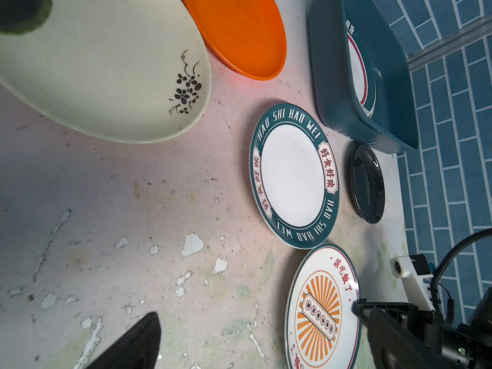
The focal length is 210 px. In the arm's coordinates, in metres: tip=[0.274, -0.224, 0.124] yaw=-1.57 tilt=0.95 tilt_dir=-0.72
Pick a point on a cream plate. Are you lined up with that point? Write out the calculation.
Cream plate: pixel (110, 69)
Where the gripper would land, going straight down: (167, 284)
Offset right in the image ≈ -0.056 m
Offset up in the image ≈ 0.156 m
Image right, in the arm's axes = (cos(yaw), sin(yaw)) = (cos(-1.57), sin(-1.57)) = (0.001, -1.000)
Image up, in the arm's axes = (-sin(yaw), cos(yaw)) = (1.000, 0.001)
Move = offset right × image right + offset up × image up = -0.056 × (0.001, -1.000) + 0.156 × (1.000, 0.001) = (0.156, 0.056) m
Goal = tip + move = (0.274, -0.224) + (0.156, 0.056) = (0.430, -0.168) m
Distance to move = √(0.156² + 0.056²) = 0.166 m
Lined up (within 0.02 m)? 0.166 ≥ 0.02, so no
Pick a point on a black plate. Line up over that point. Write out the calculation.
Black plate: pixel (367, 188)
Where the gripper would land, going straight down: (167, 284)
Offset right in the image ≈ 0.382 m
Offset up in the image ≈ 0.130 m
Image right, in the arm's axes = (cos(yaw), sin(yaw)) = (cos(-1.57), sin(-1.57)) = (0.001, -1.000)
Image up, in the arm's axes = (-sin(yaw), cos(yaw)) = (1.000, 0.001)
Move = offset right × image right + offset up × image up = 0.382 × (0.001, -1.000) + 0.130 × (1.000, 0.001) = (0.130, -0.382) m
Goal = tip + move = (0.274, -0.224) + (0.130, -0.382) = (0.404, -0.606) m
Distance to move = √(0.130² + (-0.382)²) = 0.404 m
Lined up to begin with (within 0.02 m)? 0.404 ≥ 0.02, so no
